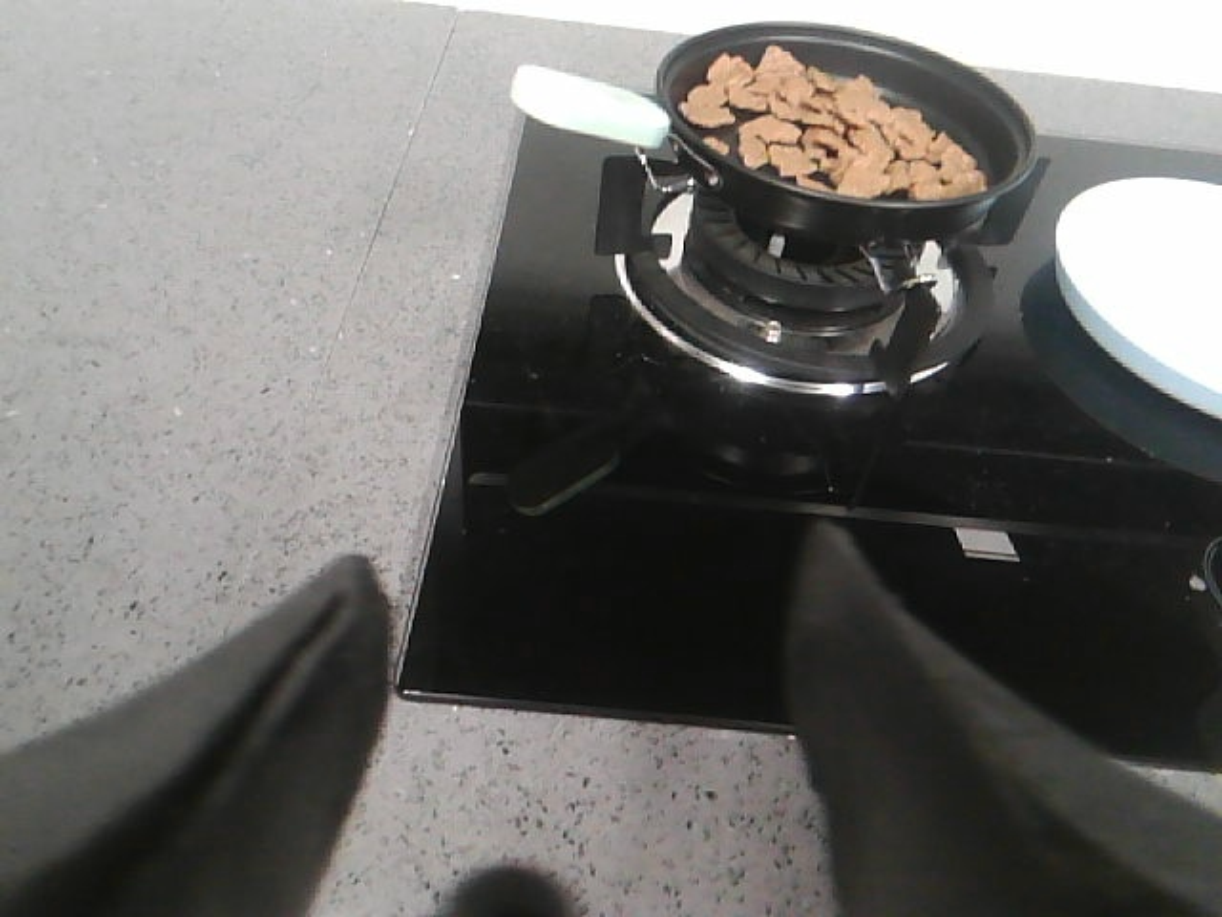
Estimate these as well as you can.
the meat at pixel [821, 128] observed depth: 43 centimetres
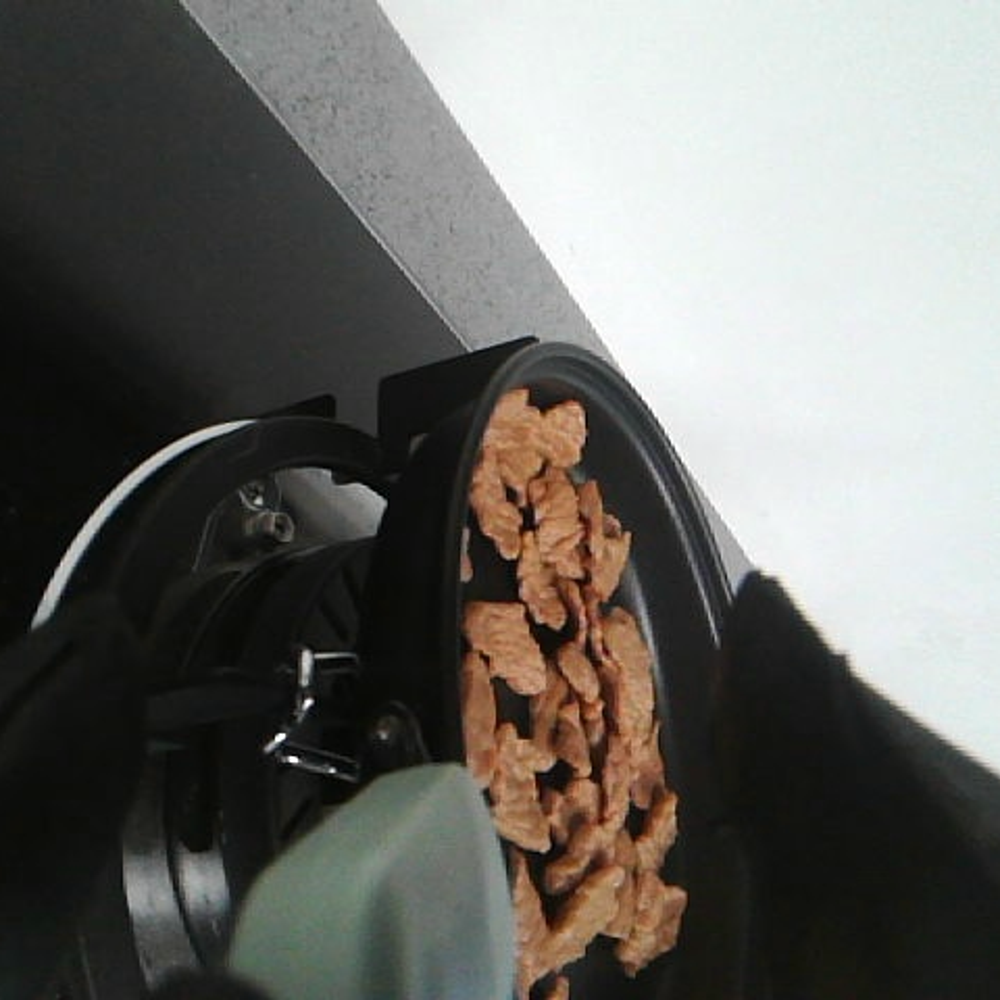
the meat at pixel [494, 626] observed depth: 21 centimetres
